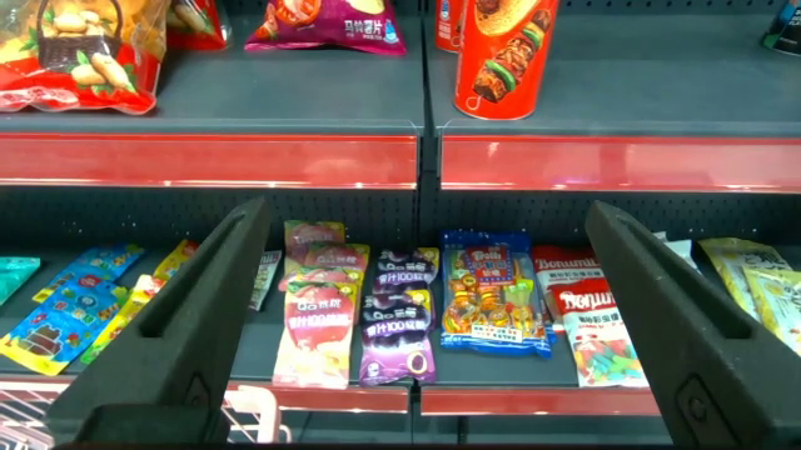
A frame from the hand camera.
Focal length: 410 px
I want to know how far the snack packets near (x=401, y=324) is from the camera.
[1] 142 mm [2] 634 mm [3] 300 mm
[2] 634 mm
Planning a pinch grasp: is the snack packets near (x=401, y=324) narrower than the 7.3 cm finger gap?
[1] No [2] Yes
[1] No
